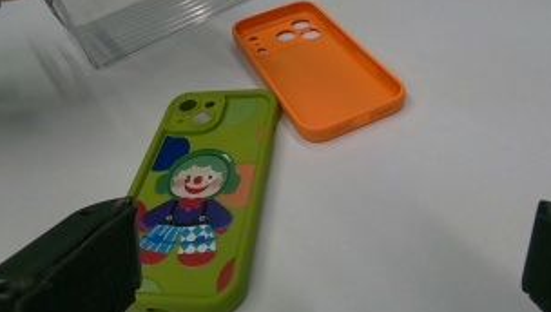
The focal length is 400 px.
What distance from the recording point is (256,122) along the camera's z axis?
0.249 metres

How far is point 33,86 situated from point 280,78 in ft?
0.708

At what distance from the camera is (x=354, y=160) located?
22.9cm

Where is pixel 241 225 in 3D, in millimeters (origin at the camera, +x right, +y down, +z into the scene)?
(-16, 35, 196)

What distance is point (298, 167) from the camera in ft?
0.763

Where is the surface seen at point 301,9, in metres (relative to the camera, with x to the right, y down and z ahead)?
(0.023, -0.127, 0.351)

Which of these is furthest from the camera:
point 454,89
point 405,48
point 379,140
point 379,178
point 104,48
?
point 104,48

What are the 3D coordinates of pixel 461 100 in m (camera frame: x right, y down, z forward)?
(0.120, -0.035, 0.251)

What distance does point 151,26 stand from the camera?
0.386 metres

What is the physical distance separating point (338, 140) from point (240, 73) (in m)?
0.108

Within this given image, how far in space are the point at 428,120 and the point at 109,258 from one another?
0.214 m

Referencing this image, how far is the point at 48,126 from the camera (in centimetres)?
30.2

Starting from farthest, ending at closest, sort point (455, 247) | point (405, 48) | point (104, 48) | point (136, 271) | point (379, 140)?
point (104, 48), point (405, 48), point (379, 140), point (455, 247), point (136, 271)

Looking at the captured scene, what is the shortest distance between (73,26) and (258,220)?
0.259 m

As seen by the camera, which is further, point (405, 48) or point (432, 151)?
point (405, 48)

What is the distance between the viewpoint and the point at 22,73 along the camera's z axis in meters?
0.364

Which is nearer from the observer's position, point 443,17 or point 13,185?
point 13,185

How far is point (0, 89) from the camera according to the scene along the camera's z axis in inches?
13.80

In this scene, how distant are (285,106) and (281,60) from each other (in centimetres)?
6.7

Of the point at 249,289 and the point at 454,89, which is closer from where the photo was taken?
the point at 249,289

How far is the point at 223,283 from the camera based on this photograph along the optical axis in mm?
175

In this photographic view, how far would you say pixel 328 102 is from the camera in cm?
26.6
